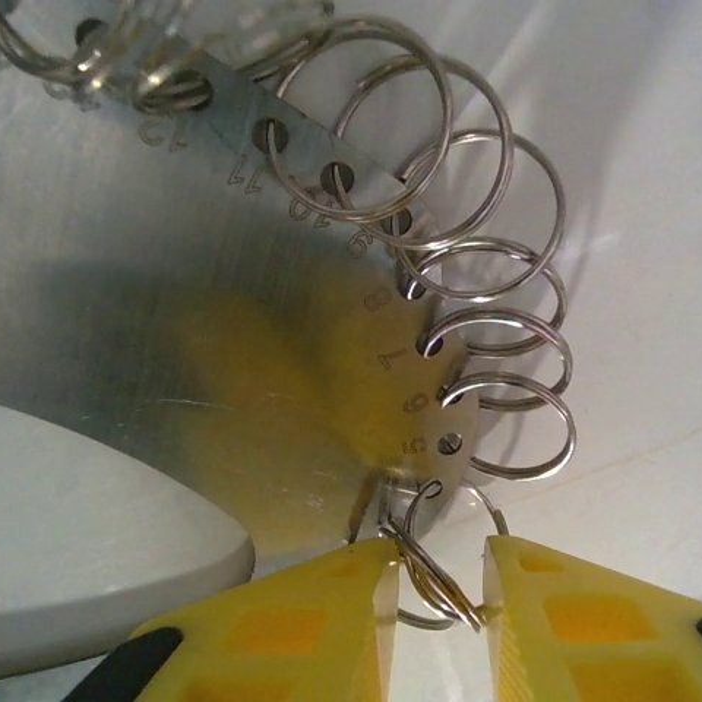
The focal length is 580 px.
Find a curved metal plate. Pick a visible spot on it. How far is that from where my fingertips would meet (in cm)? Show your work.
Where the fingertips would meet: pixel (439, 564), depth ≈ 9.4 cm
Curved metal plate: pixel (157, 306), depth ≈ 7.4 cm
Ahead = object depth − fingertip depth = 7.4 − 9.4 = -2.0 cm
Right of the fingertips ≈ -3.7 cm
Down from the fingertips ≈ -4.1 cm
Distance = √(ahead² + right² + down²) = √((-2.0)² + (-3.7)² + (-4.1)²) = 5.9 cm
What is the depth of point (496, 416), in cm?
9.9
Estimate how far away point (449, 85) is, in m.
0.074
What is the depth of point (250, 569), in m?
0.096
